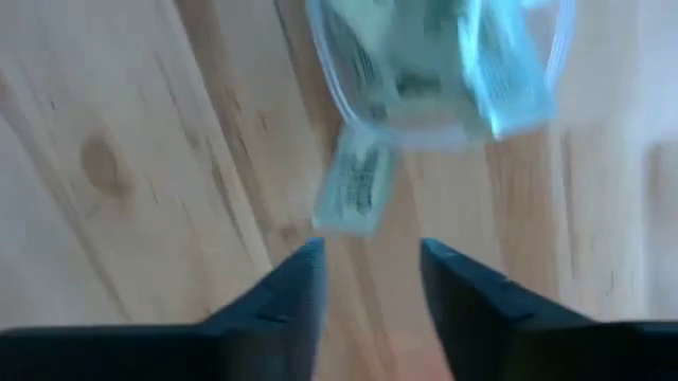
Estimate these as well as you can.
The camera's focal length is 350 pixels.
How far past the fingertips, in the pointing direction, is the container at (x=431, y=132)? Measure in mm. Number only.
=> 82
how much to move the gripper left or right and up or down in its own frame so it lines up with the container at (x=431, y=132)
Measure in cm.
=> right: 3.6, up: 2.2
